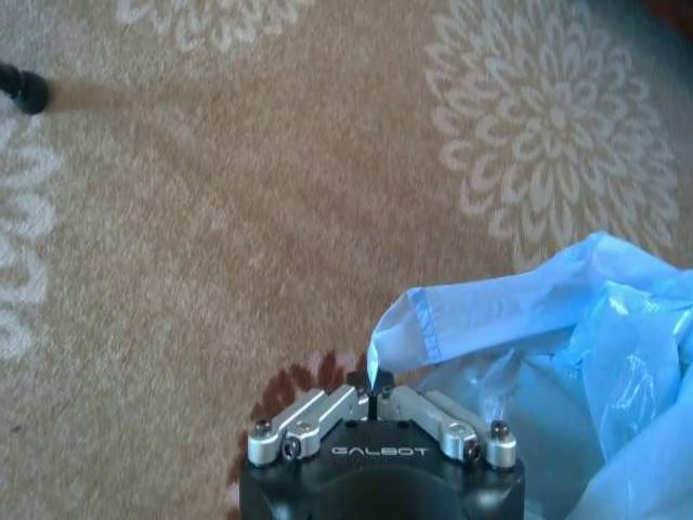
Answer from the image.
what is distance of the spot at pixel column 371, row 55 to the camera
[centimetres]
49.0 centimetres

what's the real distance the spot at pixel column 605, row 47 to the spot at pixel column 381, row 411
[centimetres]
71.2 centimetres

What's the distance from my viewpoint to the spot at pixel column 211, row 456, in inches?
12.8 inches

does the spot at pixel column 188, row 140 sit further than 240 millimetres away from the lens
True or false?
true

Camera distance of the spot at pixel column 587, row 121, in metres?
0.560 metres

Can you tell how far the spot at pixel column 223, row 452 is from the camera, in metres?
0.328 metres

